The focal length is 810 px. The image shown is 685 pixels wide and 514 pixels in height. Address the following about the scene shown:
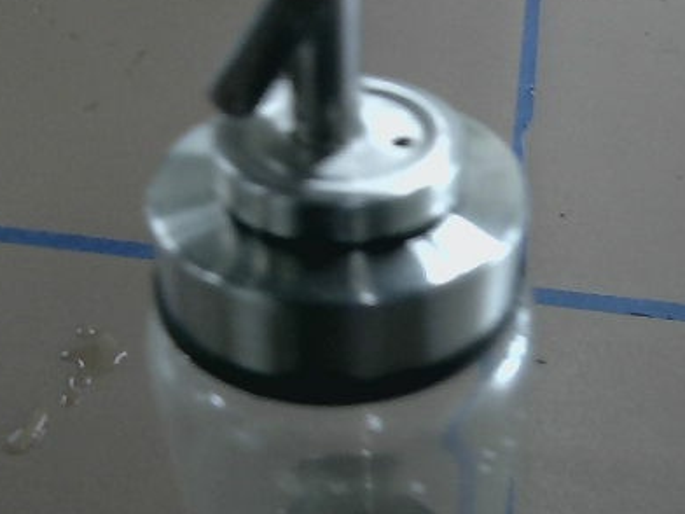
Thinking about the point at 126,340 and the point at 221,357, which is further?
the point at 126,340

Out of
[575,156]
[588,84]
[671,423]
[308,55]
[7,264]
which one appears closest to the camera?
[308,55]

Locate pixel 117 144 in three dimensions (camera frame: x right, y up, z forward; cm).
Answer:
(-11.1, 5.6, 42.0)

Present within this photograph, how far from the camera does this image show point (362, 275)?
0.125 m

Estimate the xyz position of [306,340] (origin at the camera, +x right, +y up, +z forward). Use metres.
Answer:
(-0.005, -0.013, 0.126)

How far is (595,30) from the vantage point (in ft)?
1.716

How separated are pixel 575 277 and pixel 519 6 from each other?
27.8 cm

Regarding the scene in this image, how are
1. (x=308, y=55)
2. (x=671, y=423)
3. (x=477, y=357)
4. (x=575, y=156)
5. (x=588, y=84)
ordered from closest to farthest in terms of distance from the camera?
(x=308, y=55)
(x=477, y=357)
(x=671, y=423)
(x=575, y=156)
(x=588, y=84)

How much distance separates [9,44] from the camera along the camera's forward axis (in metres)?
0.502

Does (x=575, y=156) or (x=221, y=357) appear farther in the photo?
(x=575, y=156)

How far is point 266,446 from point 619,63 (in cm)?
39.0

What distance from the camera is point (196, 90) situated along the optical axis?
18.16 inches

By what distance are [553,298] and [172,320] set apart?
22.7 cm

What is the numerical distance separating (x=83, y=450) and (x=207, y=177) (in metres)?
0.177

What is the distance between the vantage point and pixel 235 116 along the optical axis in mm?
120

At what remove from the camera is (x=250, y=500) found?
195 millimetres

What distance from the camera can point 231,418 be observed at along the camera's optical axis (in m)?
0.189

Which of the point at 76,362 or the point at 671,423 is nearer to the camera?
the point at 671,423

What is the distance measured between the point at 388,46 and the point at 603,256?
218mm

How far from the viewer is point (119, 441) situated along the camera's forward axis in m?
0.280

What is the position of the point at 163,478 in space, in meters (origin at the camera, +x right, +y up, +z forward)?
(-0.058, -0.072, 0.268)

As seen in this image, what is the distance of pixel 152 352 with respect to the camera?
312 mm

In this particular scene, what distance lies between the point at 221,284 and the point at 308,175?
2.1 centimetres
